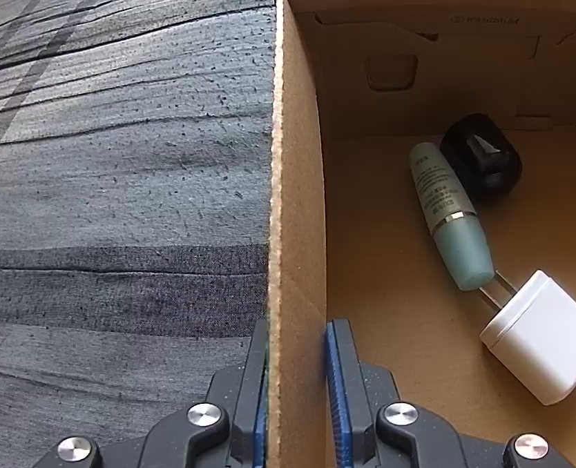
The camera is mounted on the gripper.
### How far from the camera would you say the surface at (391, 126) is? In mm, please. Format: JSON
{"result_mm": 250}

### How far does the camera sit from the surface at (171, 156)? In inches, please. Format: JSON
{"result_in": 10.8}

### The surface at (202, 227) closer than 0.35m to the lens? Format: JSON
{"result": true}

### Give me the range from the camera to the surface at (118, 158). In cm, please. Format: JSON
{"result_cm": 28.3}

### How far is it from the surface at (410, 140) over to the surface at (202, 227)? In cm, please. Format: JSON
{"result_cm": 13.7}

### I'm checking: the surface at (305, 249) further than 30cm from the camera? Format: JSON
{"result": false}

